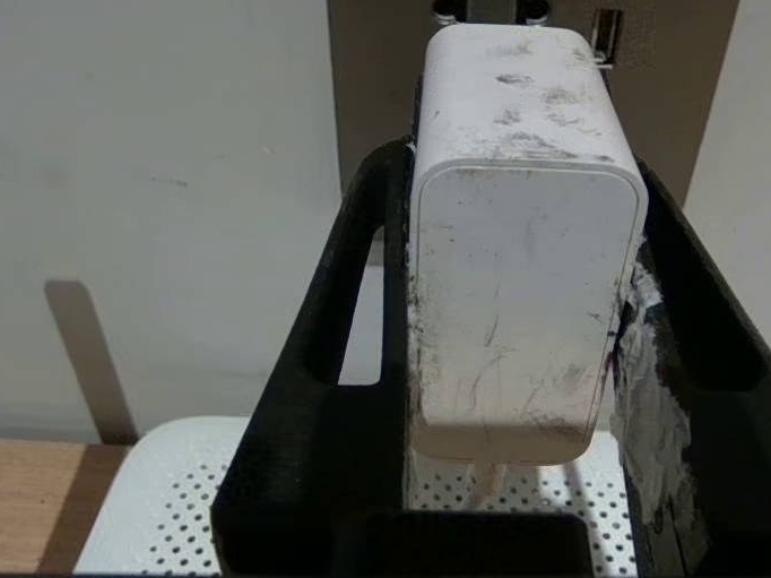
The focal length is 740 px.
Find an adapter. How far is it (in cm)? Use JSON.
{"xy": [519, 258], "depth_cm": 9.7}
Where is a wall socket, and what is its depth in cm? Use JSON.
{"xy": [381, 8], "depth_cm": 15.1}
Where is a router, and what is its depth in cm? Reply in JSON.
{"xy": [156, 505], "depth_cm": 20.0}
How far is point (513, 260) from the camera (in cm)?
9.7
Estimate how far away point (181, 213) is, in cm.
19.5
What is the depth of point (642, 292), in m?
0.10
